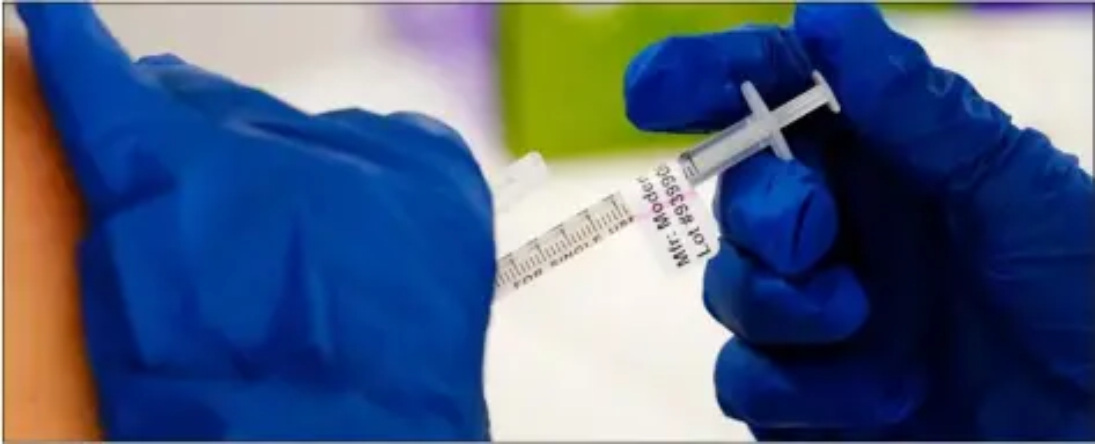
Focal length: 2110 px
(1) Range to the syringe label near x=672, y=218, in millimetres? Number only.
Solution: 505
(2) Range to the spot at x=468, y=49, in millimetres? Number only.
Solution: 667
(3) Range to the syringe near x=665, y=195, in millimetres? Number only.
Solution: 505
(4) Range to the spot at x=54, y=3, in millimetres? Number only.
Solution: 412
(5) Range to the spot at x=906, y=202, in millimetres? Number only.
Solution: 523
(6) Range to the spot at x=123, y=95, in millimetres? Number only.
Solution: 409
